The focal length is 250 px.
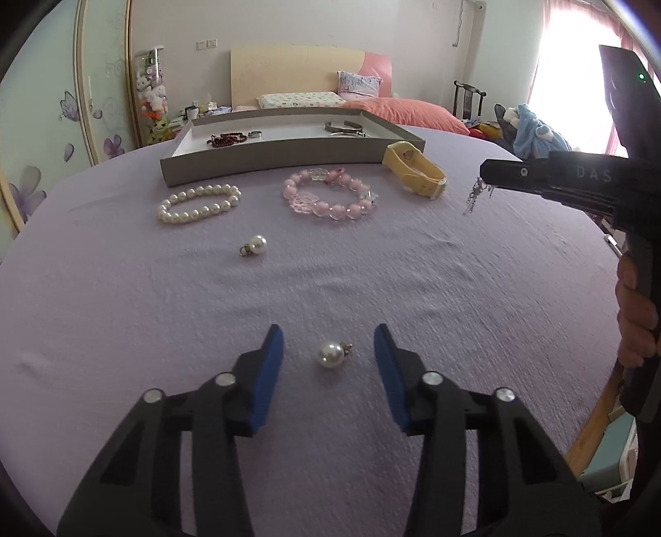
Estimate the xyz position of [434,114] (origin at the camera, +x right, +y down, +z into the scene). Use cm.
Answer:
(59.0, -87.3, 114.1)

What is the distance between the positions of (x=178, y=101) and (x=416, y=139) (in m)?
2.17

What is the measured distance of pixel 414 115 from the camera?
3.639 ft

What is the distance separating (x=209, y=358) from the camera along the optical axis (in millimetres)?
115

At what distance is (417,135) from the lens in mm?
448

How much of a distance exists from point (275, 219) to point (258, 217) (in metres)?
0.01

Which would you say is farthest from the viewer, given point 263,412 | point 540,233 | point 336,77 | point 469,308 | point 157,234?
point 336,77

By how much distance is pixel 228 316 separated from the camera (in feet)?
0.44

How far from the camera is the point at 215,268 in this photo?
0.514ft

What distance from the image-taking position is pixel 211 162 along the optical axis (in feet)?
0.75

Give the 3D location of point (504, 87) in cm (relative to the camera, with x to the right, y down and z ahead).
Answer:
(185.8, -193.6, 166.3)

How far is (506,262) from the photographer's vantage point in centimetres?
18.9

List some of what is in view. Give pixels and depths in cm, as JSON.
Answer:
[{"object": "pearl earring", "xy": [331, 354], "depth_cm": 11.6}]

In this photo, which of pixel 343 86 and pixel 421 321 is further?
pixel 343 86

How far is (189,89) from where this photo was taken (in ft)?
4.74

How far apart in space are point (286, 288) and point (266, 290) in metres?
0.01

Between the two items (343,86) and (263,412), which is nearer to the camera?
(263,412)

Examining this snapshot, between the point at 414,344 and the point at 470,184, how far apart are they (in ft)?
0.90
